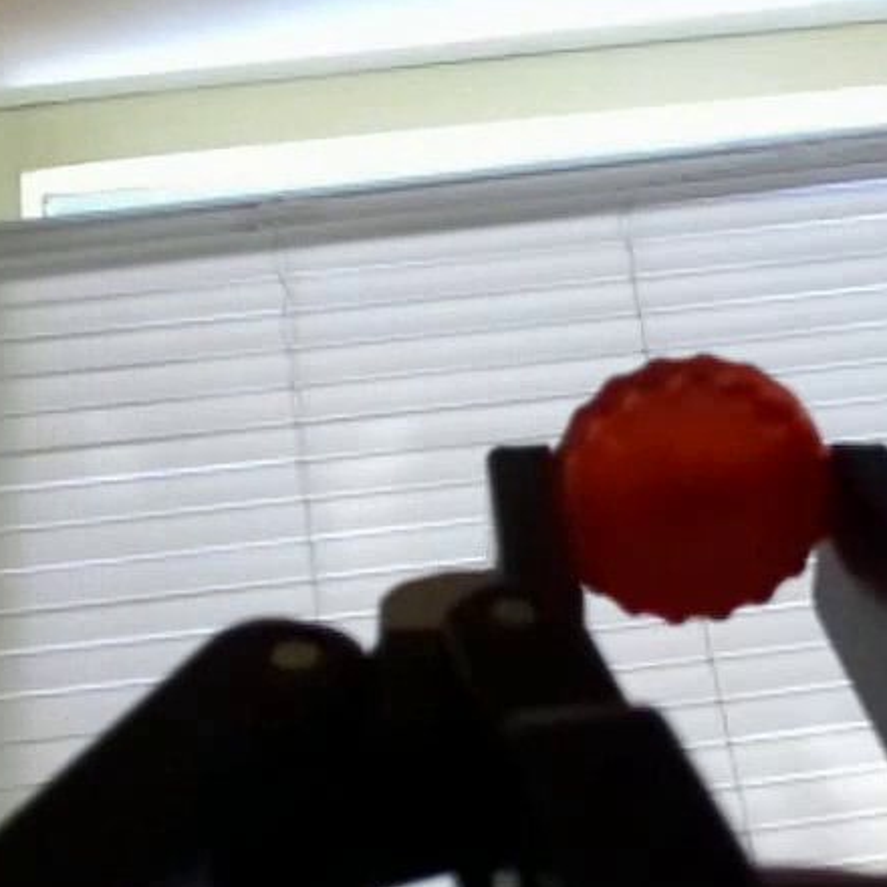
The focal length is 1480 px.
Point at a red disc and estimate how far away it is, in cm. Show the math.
Pixel: (688, 452)
Edges: (686, 360), (701, 613)
Apparent size = √((701 − 686)² + (613 − 360)²) = 253 px
Physical size ≈ 2.8 cm
Distance from the camera = focal length × physical size / apparent size = 1480 × 2.8 / 253 = 16.4 cm
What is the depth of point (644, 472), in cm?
15.8
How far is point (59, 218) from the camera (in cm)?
81.2
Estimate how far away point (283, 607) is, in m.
0.75
